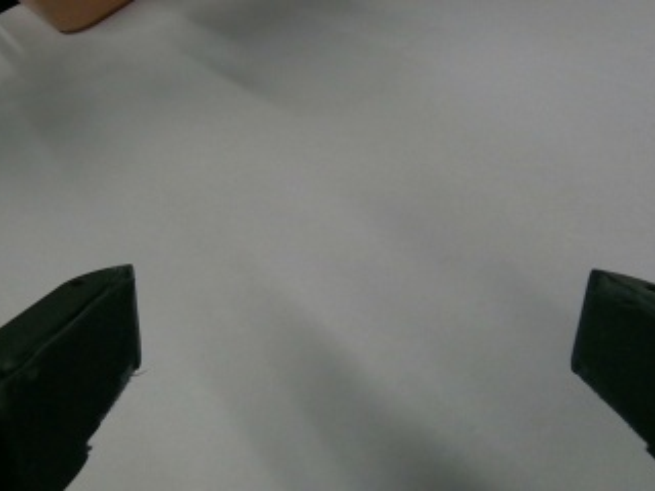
**Question:** how much behind the spot at (x=453, y=332) is the spot at (x=193, y=123)
(Unit: centimeters) No need to be exact. Number only.
**Answer:** 11

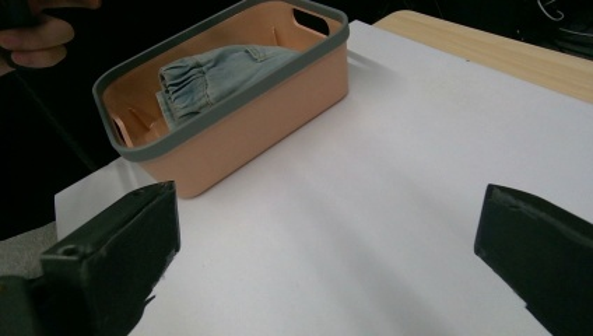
**Question:** how much behind the spot at (x=467, y=265) is the spot at (x=188, y=133)
(Unit: centimeters) No need to be exact. Number only.
**Answer:** 4

